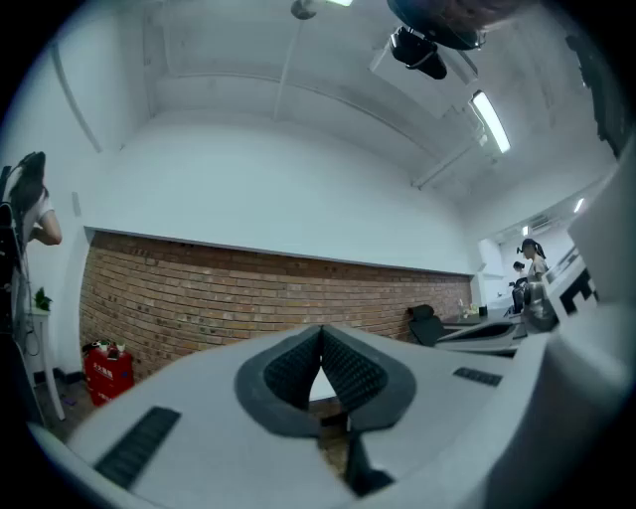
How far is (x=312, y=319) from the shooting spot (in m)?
1.075

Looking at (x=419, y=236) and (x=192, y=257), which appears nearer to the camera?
(x=192, y=257)

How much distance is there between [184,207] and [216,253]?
0.409m

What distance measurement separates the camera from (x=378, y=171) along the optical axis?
1.701 m

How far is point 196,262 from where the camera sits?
89.5 centimetres

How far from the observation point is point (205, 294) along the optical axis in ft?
2.834

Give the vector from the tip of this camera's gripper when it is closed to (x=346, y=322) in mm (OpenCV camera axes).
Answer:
(214, 514, 1049)

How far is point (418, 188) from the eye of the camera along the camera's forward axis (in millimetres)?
2016

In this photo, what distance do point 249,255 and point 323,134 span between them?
5.429ft

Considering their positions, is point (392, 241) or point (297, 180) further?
point (392, 241)

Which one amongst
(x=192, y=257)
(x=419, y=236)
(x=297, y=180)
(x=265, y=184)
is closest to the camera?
(x=192, y=257)

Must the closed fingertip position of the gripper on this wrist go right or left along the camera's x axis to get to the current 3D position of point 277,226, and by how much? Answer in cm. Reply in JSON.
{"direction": "left", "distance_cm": 30.4}

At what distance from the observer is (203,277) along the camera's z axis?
89.0cm

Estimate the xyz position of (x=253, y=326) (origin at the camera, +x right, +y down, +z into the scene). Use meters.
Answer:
(-0.447, 0.500, 0.921)

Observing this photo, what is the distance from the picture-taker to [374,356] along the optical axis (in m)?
0.066

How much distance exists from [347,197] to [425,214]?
135.3 cm

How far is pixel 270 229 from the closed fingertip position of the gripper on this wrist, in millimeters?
994

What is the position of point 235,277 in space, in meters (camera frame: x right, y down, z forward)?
(-0.595, 0.171, 0.972)

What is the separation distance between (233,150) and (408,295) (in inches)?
89.84

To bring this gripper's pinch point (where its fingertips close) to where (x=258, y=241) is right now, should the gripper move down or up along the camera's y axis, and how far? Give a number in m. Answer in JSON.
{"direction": "up", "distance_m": 0.138}

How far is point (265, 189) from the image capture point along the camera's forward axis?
3.563 feet

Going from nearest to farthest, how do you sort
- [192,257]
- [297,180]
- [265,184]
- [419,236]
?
[192,257]
[265,184]
[297,180]
[419,236]

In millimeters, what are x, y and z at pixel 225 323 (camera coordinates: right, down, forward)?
(-633, 471, 859)

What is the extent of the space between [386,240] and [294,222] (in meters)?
0.889

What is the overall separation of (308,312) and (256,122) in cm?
198.6

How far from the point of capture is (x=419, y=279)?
1625 millimetres

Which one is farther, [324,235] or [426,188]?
[426,188]
